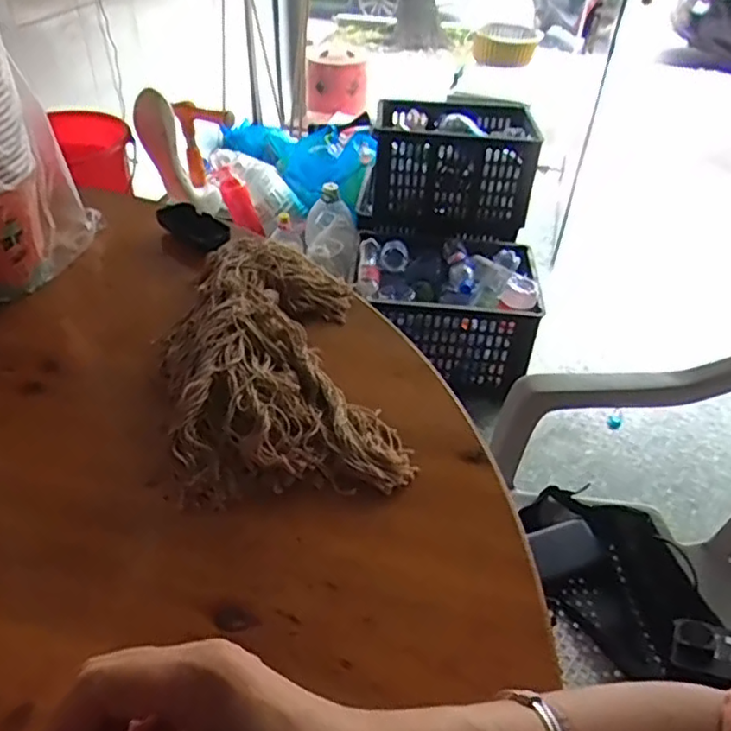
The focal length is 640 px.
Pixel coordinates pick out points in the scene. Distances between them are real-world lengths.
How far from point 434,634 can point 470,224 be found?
1.486 metres

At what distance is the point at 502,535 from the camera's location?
1.679 feet

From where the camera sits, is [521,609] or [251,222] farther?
[251,222]

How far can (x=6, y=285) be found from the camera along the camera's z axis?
0.711 meters

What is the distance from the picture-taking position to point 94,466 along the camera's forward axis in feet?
1.816

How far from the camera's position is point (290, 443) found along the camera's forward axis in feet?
1.810

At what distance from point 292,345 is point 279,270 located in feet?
0.365

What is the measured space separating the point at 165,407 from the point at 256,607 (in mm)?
213

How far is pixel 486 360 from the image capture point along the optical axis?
167.8 cm

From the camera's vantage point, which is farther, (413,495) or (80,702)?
(413,495)

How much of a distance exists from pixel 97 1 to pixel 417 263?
111.9 cm

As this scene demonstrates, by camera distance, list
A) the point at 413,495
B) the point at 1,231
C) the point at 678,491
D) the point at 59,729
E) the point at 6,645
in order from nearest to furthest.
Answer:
1. the point at 59,729
2. the point at 6,645
3. the point at 413,495
4. the point at 1,231
5. the point at 678,491

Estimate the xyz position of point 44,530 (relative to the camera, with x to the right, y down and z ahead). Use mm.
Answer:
(-253, 130, 506)

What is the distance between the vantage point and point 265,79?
8.556 feet

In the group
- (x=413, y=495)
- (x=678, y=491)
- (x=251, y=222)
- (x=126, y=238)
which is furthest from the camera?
(x=251, y=222)

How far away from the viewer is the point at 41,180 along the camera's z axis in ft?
2.327

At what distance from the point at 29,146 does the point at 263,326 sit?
1.053 ft

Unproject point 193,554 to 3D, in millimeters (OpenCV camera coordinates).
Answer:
(-132, 144, 490)

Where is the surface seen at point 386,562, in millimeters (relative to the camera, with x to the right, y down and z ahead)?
(16, 151, 492)

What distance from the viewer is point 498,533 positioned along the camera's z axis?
0.513 metres

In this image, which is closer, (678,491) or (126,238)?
(126,238)

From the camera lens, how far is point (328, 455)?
549 mm

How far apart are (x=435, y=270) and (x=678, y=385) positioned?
0.912 meters
